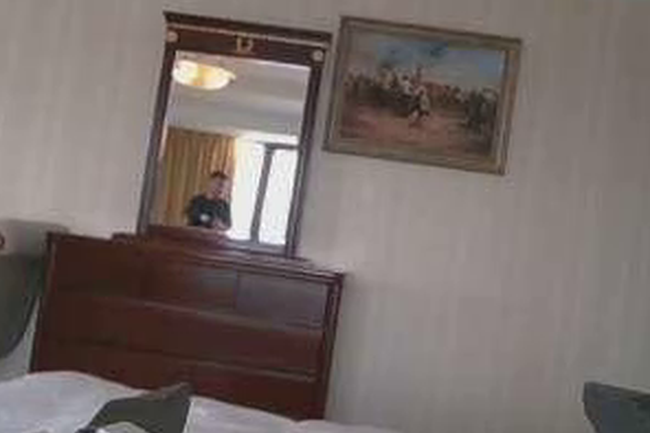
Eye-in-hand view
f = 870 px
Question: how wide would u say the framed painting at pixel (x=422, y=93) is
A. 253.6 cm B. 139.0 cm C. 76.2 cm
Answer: C

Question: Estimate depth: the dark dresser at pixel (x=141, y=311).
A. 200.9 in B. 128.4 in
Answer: B

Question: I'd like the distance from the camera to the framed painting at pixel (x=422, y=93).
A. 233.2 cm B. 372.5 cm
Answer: B

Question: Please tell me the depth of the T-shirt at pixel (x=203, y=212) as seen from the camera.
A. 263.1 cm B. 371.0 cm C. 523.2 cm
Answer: B

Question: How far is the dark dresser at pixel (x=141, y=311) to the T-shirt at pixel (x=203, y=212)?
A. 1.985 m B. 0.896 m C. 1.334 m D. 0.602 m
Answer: D

